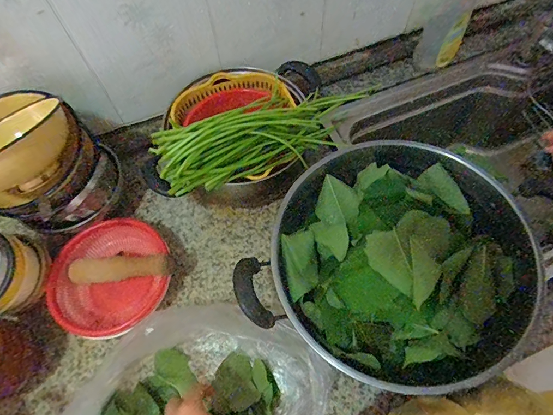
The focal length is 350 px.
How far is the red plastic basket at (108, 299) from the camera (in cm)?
53.0
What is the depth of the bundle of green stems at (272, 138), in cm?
49.5
